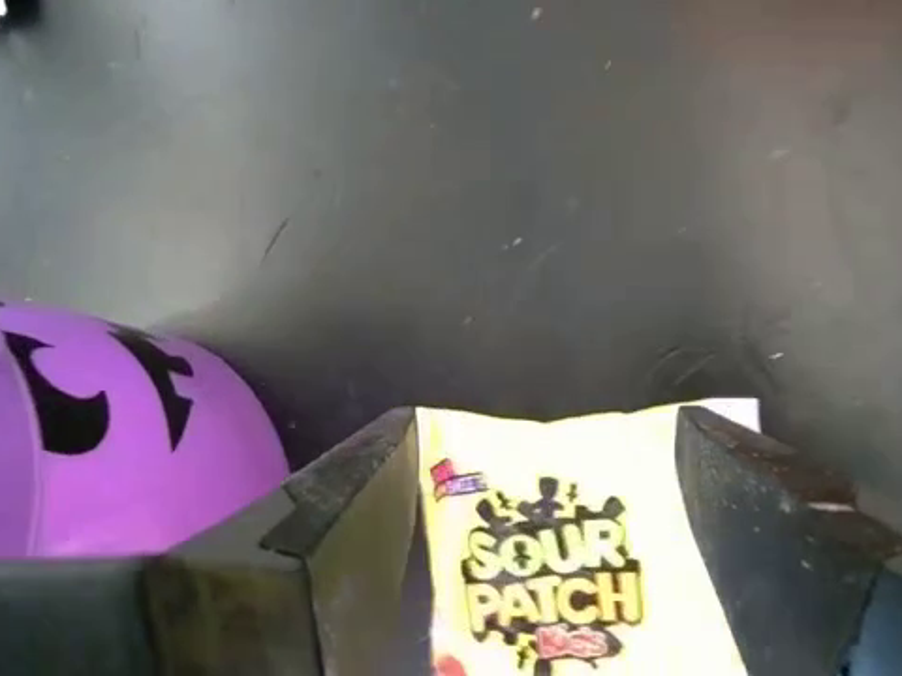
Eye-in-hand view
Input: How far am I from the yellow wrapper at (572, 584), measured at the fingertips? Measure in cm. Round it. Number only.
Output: 3
